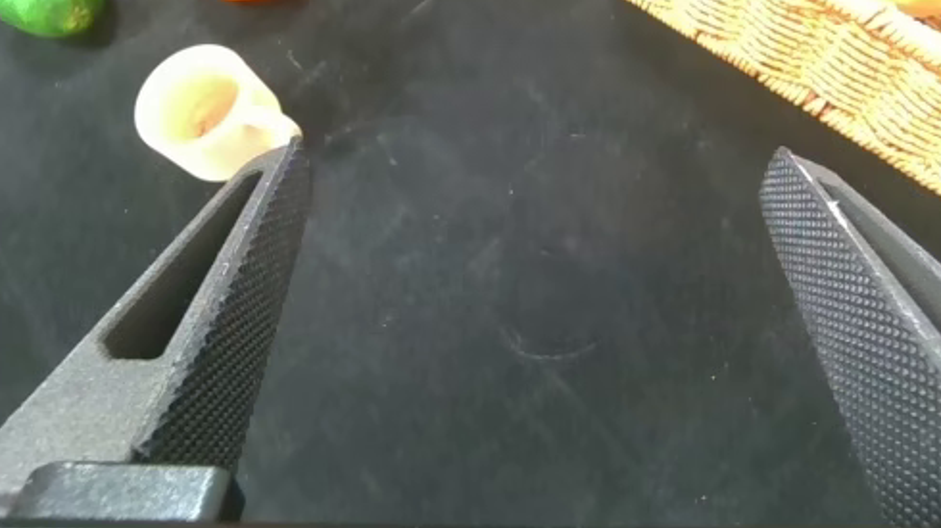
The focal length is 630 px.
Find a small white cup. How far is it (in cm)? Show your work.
Position in the image: (210, 120)
Opposite edges: (159, 152), (257, 78)
Apparent span = √((257 − 159)² + (152 − 78)²) = 123 px
Physical span ≈ 5.3 cm
Depth = focal length × physical span / apparent span = 630 × 5.3 / 123 = 27.1 cm
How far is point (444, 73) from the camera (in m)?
0.30
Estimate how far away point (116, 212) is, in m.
0.31
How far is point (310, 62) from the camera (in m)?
0.32
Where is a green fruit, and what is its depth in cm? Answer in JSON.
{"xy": [43, 8], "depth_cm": 32.3}
